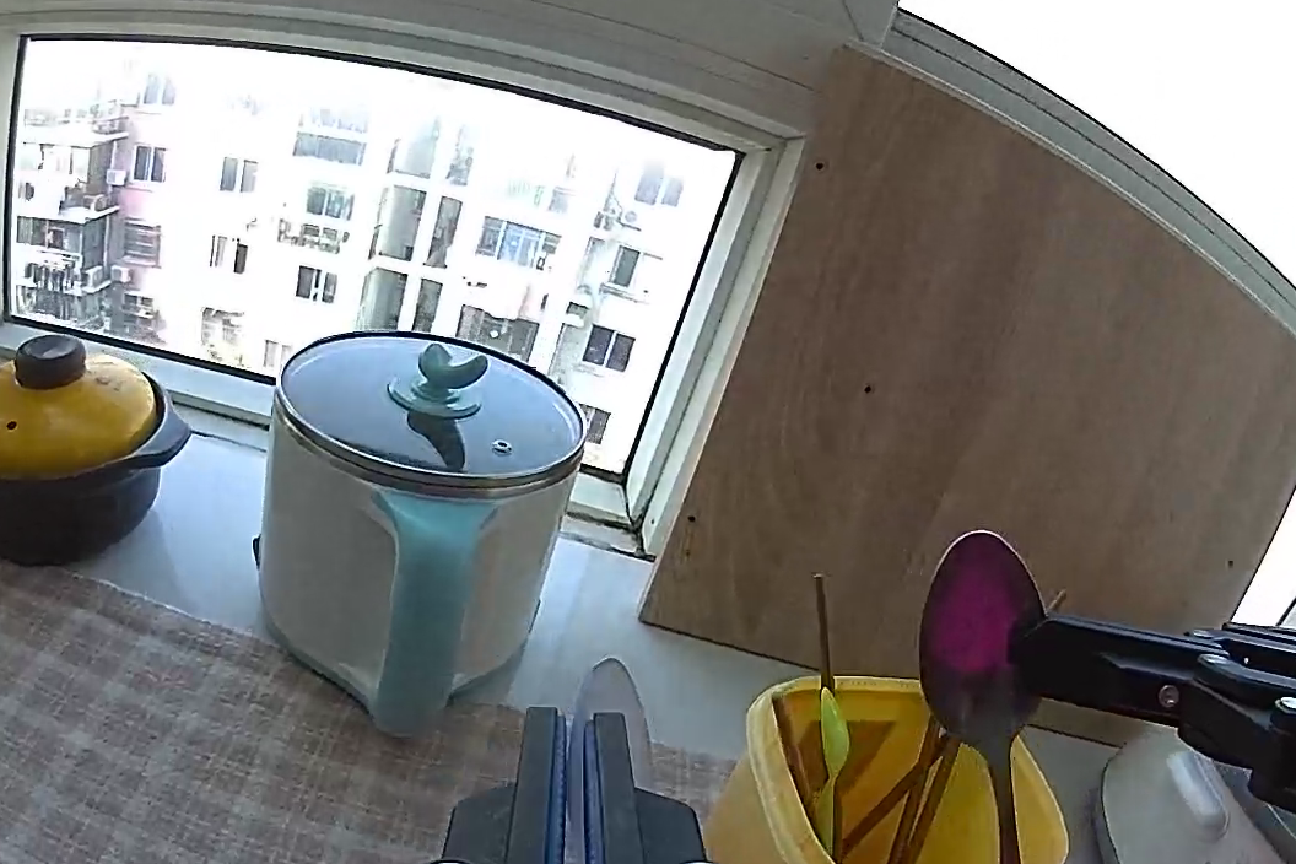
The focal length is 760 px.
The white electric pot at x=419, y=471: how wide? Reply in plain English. It measures about 15.1 cm.
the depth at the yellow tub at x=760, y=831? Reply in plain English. Looks like 25.3 cm.
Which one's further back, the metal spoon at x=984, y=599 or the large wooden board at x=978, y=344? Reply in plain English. The large wooden board lies farther out.
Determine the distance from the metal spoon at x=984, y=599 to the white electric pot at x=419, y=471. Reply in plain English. Estimated: 23.7 cm.
